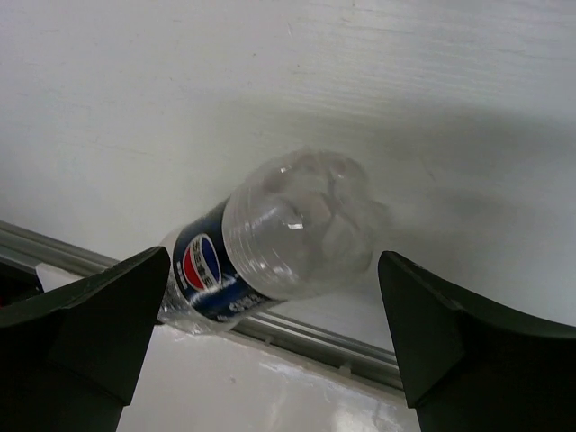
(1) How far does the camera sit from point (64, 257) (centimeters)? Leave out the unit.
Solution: 30.3
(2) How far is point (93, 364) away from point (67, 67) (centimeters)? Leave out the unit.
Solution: 18.9
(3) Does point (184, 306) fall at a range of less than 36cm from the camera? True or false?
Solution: True
